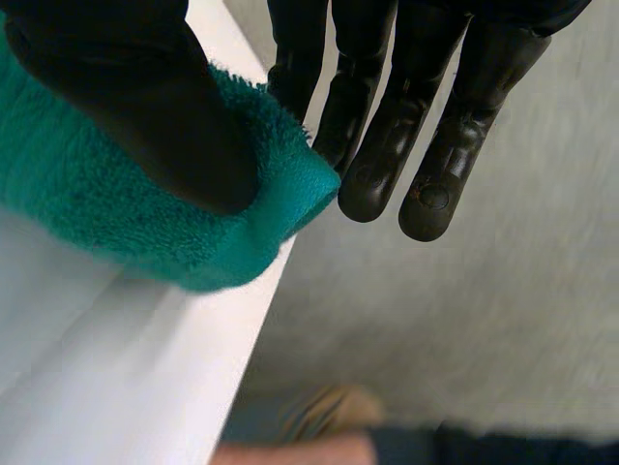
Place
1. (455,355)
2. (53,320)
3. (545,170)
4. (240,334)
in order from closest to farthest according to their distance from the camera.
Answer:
(53,320)
(240,334)
(545,170)
(455,355)

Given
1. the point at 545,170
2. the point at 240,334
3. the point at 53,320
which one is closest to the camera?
the point at 53,320

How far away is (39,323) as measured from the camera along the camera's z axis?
0.19 m

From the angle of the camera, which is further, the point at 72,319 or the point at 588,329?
the point at 588,329

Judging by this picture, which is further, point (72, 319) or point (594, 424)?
point (594, 424)

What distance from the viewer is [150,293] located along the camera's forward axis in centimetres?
25.6

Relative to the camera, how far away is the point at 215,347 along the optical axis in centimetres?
28.9

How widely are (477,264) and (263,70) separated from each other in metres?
0.49

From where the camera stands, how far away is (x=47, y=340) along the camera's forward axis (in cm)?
19.2

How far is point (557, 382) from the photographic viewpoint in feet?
2.52

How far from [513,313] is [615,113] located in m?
0.37

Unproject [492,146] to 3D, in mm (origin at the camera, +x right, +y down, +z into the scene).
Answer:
(285, -126, 578)

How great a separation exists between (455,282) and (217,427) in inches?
22.33

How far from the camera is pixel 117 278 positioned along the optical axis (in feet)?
0.78

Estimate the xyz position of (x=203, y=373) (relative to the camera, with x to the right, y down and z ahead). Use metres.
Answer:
(-0.073, 0.103, 0.270)

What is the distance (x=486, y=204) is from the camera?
62.3 cm

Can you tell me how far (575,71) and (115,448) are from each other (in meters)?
0.64

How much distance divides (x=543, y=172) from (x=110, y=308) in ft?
2.00

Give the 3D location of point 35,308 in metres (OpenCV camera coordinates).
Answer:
(-0.138, 0.040, 0.192)

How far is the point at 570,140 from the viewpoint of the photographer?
0.55 meters

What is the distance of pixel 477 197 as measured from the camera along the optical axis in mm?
623

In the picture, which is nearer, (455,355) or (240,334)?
(240,334)

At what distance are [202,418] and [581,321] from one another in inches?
28.08
